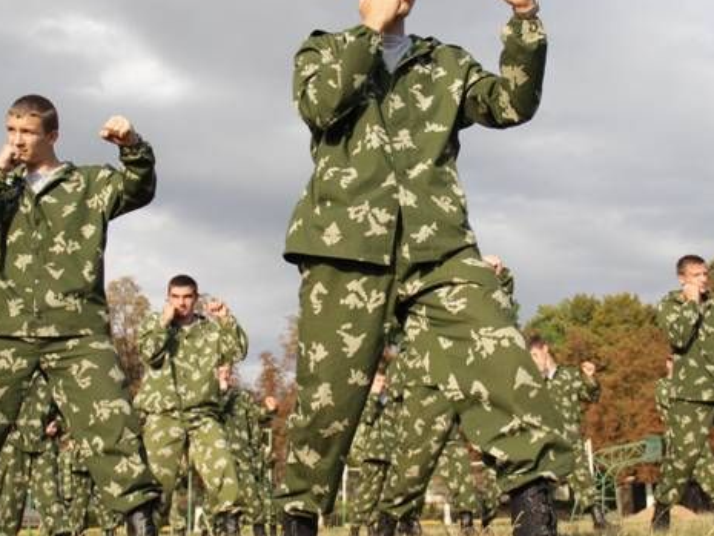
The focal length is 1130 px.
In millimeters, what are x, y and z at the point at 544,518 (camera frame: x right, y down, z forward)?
(707, 943, 4267)

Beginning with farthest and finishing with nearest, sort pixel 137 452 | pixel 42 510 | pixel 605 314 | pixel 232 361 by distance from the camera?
1. pixel 605 314
2. pixel 42 510
3. pixel 232 361
4. pixel 137 452

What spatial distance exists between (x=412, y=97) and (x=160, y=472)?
681 cm

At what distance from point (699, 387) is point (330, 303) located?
743 cm

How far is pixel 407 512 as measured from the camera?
28.7 feet

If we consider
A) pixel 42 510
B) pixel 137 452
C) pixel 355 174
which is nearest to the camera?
pixel 355 174

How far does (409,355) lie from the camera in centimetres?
498

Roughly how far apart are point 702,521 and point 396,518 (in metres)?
4.47

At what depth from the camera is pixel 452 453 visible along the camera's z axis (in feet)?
45.7

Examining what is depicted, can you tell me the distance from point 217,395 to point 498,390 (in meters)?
6.64

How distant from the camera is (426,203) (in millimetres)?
4687

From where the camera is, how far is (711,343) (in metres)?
11.2

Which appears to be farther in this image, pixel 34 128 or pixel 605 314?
pixel 605 314

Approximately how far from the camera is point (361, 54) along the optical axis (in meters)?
4.59

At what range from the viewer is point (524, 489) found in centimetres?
434

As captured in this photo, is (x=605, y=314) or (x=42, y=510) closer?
(x=42, y=510)

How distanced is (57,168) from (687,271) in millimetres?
7104

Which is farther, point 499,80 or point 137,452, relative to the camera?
point 137,452

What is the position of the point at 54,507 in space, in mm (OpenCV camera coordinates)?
(-3634, 2876, 13604)

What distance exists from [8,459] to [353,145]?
833 cm

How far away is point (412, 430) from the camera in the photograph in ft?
27.5

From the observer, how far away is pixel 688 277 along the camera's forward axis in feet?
38.1

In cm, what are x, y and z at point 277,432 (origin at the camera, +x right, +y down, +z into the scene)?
(-328, 675, 4646)
